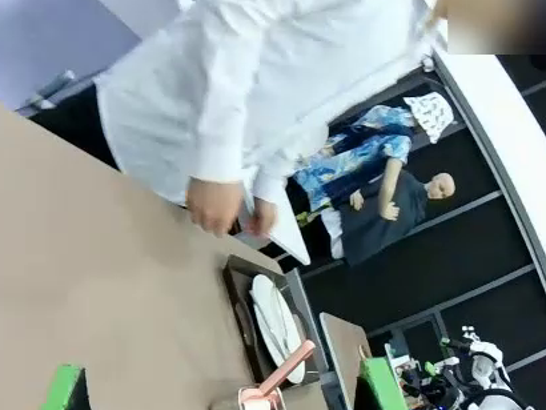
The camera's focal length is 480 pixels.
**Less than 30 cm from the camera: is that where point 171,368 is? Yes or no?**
No.

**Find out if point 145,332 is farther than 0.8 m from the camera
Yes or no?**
No.

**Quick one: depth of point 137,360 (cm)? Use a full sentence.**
Point 137,360 is at a depth of 54.3 cm.

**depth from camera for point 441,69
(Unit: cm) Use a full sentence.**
The estimated depth of point 441,69 from the camera is 340.0 cm.

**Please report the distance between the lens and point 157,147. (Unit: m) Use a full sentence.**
Point 157,147 sits 0.841 m from the camera.

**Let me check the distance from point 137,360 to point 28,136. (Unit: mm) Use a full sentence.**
A string stretched from point 137,360 to point 28,136 would measure 303 mm.

